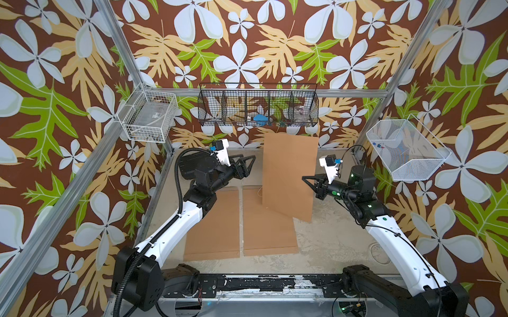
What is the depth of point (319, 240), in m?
0.892
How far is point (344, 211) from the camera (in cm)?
96.6
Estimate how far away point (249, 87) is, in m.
0.945
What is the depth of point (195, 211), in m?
0.538
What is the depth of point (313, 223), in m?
0.935
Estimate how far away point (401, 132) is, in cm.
88.1
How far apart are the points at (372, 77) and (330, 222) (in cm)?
71.3
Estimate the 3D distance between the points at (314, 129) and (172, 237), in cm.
98.3
